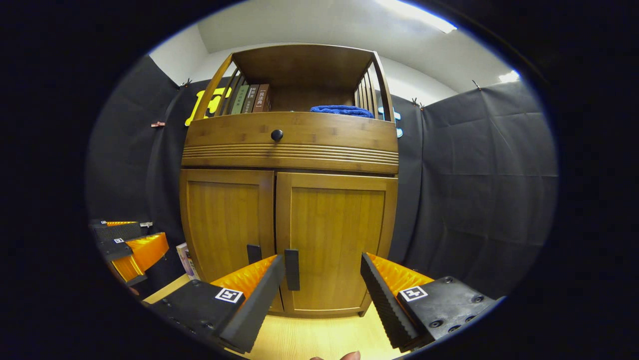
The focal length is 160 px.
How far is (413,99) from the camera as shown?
1.133 m

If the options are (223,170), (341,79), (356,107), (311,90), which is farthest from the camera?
(311,90)

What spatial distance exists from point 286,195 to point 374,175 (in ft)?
0.632

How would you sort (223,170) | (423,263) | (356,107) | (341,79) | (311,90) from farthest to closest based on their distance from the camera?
(423,263), (311,90), (341,79), (356,107), (223,170)

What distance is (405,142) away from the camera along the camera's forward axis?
107.4cm

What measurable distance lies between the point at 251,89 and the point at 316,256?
74.5 cm

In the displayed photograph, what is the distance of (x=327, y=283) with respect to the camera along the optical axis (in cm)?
33.3

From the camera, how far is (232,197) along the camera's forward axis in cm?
30.8

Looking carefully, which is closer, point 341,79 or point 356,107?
point 356,107

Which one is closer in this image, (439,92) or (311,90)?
(311,90)

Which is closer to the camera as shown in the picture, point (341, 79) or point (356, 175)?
point (356, 175)

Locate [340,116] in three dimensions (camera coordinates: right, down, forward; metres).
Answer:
(0.045, -0.173, 0.333)

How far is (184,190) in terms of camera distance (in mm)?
291

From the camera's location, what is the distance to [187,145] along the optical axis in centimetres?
28.8

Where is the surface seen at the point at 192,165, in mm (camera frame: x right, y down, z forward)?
(-308, -50, 291)

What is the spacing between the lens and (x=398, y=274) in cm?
8.6

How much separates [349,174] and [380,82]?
0.429 metres

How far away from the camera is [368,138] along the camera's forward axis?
335 millimetres

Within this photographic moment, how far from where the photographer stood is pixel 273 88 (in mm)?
705

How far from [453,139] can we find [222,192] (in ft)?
4.369

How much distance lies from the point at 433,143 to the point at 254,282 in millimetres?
1402

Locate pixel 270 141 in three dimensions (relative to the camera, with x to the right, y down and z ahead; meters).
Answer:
(-0.105, -0.101, 0.314)

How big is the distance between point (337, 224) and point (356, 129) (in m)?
0.239
